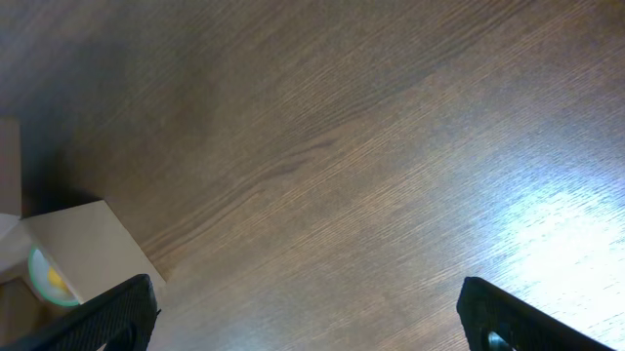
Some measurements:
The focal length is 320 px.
Input: From the camera's viewpoint, is the spot at (302, 326) closer in than the spot at (573, 19)?
A: No B: Yes
Output: A
Input: Who is nearer to the camera, the spot at (34, 170) or the spot at (623, 234)?
A: the spot at (34, 170) B: the spot at (623, 234)
Output: B
Input: How far is the spot at (149, 151) from me, looking through this camera?
A: 80.4 centimetres B: 38.2 centimetres C: 8.6 centimetres D: 18.1 centimetres
Output: B
Input: How distant is the spot at (370, 311) from the spot at (302, 326)?
A: 16.6 centimetres B: 8.4 centimetres C: 65.3 centimetres D: 33.0 centimetres
Output: B
Input: Range to the spot at (333, 220)?
A: 67.6 centimetres B: 35.3 centimetres
Output: B
Input: how far between the spot at (573, 19) and the spot at (333, 220)
A: 43.7 centimetres B: 29.8 centimetres
Output: B
